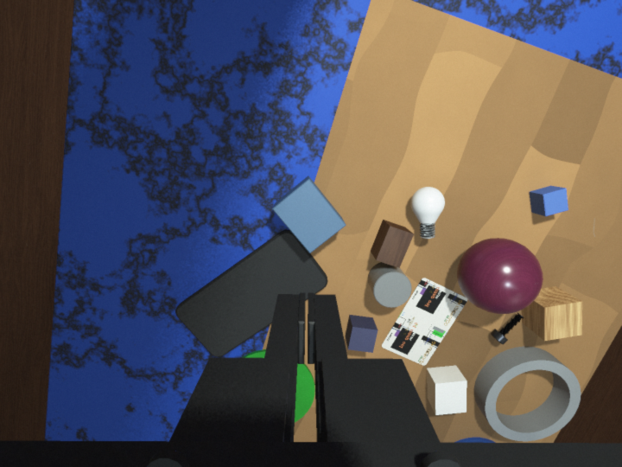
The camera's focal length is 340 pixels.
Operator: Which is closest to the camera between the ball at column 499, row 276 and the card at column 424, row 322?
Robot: ball
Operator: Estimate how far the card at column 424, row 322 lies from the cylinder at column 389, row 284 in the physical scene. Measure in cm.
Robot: 7.7
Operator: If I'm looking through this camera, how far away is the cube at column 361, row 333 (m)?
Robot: 0.326
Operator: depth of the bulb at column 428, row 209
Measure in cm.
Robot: 29.4
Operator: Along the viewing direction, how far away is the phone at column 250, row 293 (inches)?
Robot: 13.0
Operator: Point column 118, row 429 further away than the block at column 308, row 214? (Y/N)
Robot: Y.
